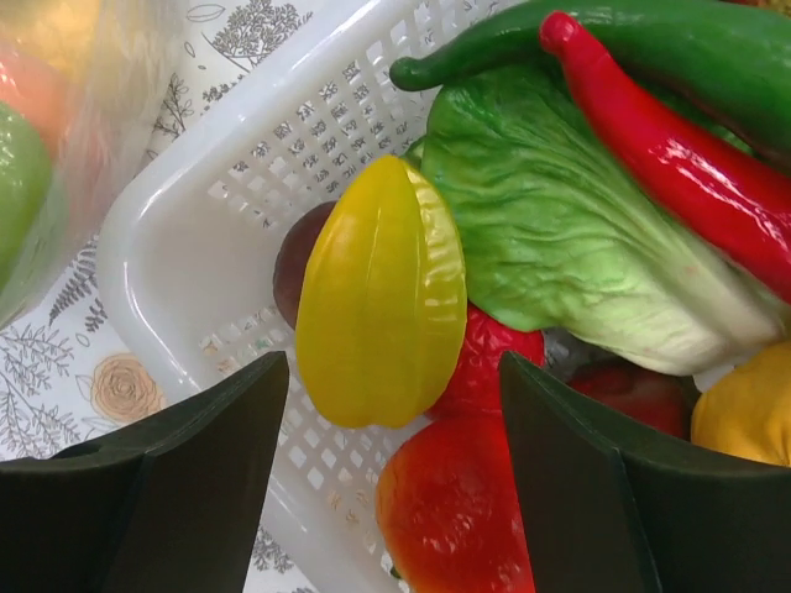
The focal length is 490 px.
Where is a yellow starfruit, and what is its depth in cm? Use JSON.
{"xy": [377, 290], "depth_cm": 15.5}
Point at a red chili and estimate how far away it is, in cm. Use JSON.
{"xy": [668, 148], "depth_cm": 13.5}
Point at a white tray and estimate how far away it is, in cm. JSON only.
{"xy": [187, 247], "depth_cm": 17.1}
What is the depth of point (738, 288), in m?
0.16
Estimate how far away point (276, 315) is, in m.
0.22
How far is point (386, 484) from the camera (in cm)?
17.5
